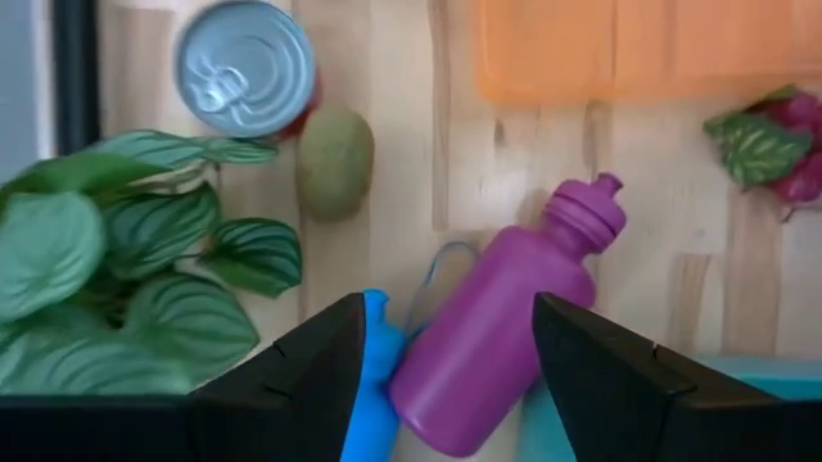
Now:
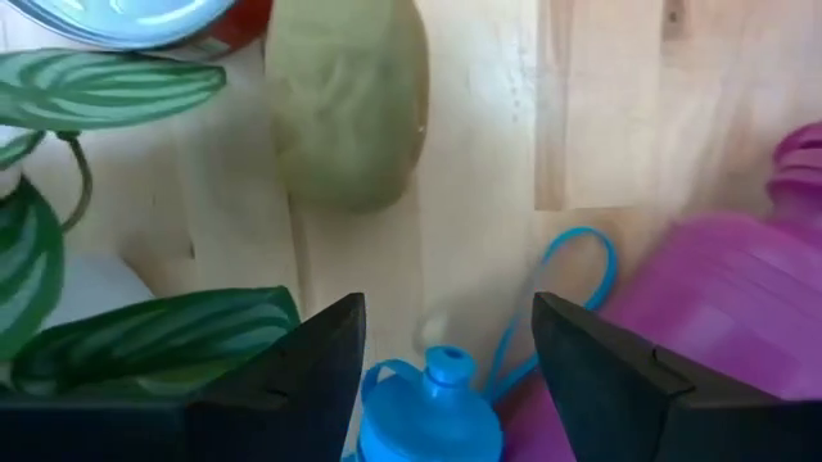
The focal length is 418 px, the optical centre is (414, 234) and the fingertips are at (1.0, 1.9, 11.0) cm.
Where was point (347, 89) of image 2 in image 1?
[333, 159]
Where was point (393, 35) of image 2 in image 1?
[355, 136]
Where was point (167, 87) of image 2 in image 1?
[253, 153]
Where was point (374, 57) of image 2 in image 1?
[346, 145]
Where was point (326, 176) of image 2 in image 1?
[321, 196]
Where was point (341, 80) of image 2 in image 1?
[331, 154]
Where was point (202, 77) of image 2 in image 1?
[270, 151]
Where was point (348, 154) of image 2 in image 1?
[332, 187]
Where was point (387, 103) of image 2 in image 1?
[350, 166]
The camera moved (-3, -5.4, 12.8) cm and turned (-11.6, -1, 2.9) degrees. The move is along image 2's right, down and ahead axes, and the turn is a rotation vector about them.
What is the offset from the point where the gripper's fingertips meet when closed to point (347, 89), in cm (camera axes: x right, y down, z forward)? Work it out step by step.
In image 1: (333, 159)
Lens distortion: small, but the point shifts too little to triangulate reliably
Depth ~ 10.3 cm
Right of the camera = (x - centre x) * depth / focal length = (347 - 414) * 10.3 / 418 = -1.7 cm
Down from the camera = (y - centre y) * depth / focal length = (89 - 234) * 10.3 / 418 = -3.6 cm
From the fingertips = (right, down, depth) - fingertips = (-1.7, -3.6, 10.3) - (1.0, 1.9, 11.0) = (-2.7, -5.5, -0.7) cm
Would closing now pinch that exact spot? no
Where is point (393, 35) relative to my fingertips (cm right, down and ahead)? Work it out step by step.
In image 1: (355, 136)
Lens distortion: small
Without the rotation = (355, 136) rotated by (11.6, 1, -2.9) degrees = (351, 45)
Parallax in x = 351 - 393 = -42 px
Pixels from centre = 351 - 414 = -63 px
Depth = (focal length * move right - pixels from centre * move ahead) / parallax = (418 * (-3) - (-63) * 12.8) / (-42) = (-1254 - (-806.4)) / (-42) = -447.6 / (-42) = 10.7 cm
Right of the camera = (x - centre x) * depth / focal length = (393 - 414) * 10.7 / 418 = -0.5 cm
Down from the camera = (y - centre y) * depth / focal length = (35 - 234) * 10.7 / 418 = -5.1 cm
From the fingertips = (right, down, depth) - fingertips = (-0.5, -5.1, 10.7) - (1.0, 1.9, 11.0) = (-1.5, -7.0, -0.3) cm
Would closing now pinch that exact spot? no
